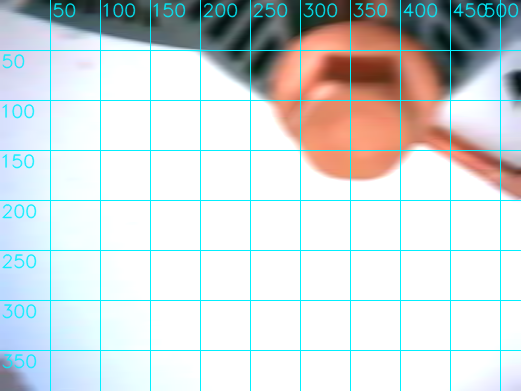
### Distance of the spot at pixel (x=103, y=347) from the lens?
Around 23.2cm

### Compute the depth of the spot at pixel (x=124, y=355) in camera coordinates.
Around 23.4cm

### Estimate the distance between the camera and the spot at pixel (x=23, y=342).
Around 22.5cm

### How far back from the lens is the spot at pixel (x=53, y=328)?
Around 23.1cm

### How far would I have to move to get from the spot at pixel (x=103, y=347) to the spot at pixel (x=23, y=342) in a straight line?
Around 4.8cm

